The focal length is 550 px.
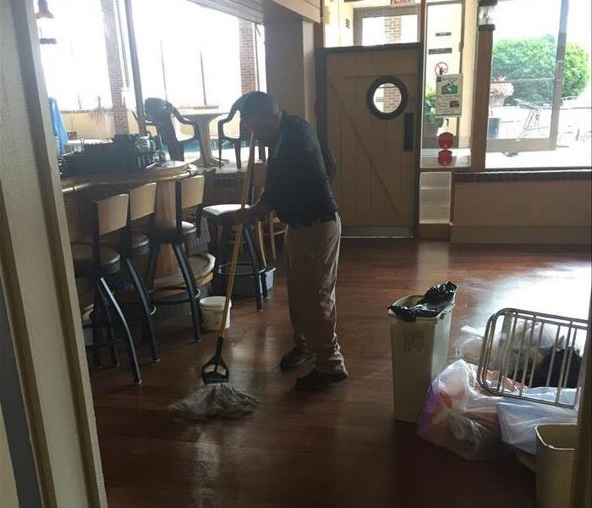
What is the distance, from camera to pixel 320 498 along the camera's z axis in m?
2.04

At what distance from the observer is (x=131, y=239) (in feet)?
9.99

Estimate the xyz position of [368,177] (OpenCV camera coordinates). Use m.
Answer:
(0.75, -0.80, 5.75)

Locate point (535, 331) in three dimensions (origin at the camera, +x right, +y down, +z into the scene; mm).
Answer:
(1150, 371, 2645)

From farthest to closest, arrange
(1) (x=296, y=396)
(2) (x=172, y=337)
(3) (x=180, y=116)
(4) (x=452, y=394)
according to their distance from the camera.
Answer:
(3) (x=180, y=116), (2) (x=172, y=337), (1) (x=296, y=396), (4) (x=452, y=394)

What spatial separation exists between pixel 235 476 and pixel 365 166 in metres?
4.08

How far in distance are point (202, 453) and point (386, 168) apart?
399cm

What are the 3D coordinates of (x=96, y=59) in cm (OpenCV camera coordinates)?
(-300, -292, 830)

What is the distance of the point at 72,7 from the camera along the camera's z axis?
23.4 feet

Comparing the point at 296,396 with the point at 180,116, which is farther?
the point at 180,116

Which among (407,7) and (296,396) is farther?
(407,7)

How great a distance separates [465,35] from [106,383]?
14.7 feet

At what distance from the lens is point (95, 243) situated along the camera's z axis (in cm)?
273

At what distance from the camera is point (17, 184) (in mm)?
1147

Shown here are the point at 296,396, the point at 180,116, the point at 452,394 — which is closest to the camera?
the point at 452,394

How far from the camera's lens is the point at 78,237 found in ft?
10.5

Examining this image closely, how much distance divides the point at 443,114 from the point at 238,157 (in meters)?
2.04

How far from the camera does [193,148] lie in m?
6.27

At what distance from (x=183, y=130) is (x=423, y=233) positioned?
4340 millimetres

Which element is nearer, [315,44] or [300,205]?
[300,205]

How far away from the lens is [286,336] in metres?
3.49

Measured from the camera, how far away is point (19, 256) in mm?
1150

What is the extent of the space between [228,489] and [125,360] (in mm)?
1388
